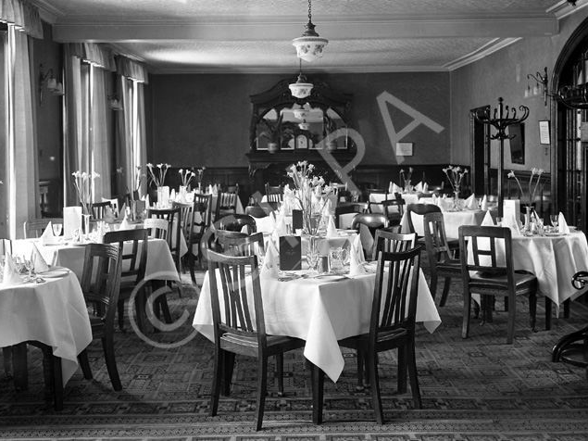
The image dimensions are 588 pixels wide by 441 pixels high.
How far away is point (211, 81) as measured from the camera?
1658cm

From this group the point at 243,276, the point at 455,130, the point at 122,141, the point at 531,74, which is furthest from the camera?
the point at 455,130

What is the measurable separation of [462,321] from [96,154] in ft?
22.6

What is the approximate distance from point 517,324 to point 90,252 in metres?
3.93

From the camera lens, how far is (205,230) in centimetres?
1044

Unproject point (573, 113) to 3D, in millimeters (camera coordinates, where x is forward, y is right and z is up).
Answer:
(9606, 3582, 1370)

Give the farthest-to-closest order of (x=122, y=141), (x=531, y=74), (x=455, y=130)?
(x=455, y=130) > (x=122, y=141) > (x=531, y=74)

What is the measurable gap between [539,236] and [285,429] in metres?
3.57

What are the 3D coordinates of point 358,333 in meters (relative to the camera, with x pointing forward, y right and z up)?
(4.51, 0.39, -0.68)

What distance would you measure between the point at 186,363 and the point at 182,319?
59.1 inches

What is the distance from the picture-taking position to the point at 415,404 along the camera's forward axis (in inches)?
181

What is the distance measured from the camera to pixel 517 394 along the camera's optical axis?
16.1 feet

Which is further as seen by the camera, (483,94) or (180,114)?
(180,114)

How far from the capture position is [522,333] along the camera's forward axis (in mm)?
6536

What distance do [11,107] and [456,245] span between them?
5.33m

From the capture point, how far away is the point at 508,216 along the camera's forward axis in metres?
7.07

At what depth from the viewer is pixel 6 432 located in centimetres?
427

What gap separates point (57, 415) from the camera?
4.52 meters

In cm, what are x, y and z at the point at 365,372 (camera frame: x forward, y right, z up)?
(512, 49, -104)

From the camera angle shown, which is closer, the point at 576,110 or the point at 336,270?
the point at 336,270

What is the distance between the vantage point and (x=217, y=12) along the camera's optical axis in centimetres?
1003

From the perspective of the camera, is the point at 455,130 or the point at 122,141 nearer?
the point at 122,141

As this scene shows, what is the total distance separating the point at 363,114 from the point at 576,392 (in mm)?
12173
